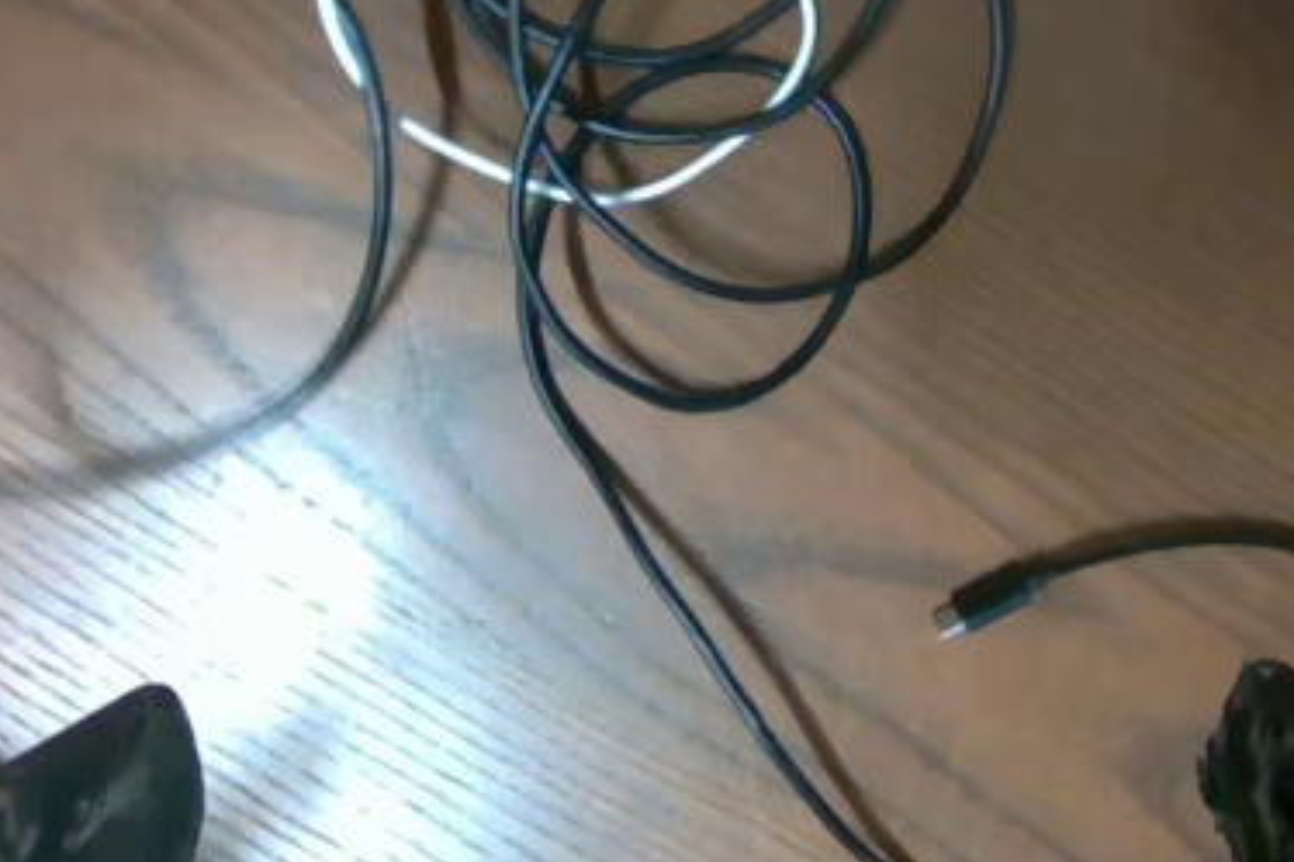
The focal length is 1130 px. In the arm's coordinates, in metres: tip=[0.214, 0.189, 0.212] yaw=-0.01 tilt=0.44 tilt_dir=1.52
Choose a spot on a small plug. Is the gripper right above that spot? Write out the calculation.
Small plug: at (960, 611)
Where the gripper would land: (665, 518)
Offset right in the image ≈ 0.084 m
Offset up in the image ≈ -0.026 m
Image right, in the arm's axes = (cos(yaw), sin(yaw)) = (cos(-0.01), sin(-0.01)) = (1.000, -0.010)
Image up, in the arm's axes = (-sin(yaw), cos(yaw)) = (0.010, 1.000)
Move = offset right × image right + offset up × image up = 0.084 × (1.000, -0.010) + (-0.026) × (0.010, 1.000) = (0.084, -0.027) m
New position = tip + move = (0.214, 0.189) + (0.084, -0.027) = (0.298, 0.162) m
Length of the move = √(0.084² + (-0.027)²) = 0.088 m
Lined up (within 0.02 m)? 0.088 ≥ 0.02, so no
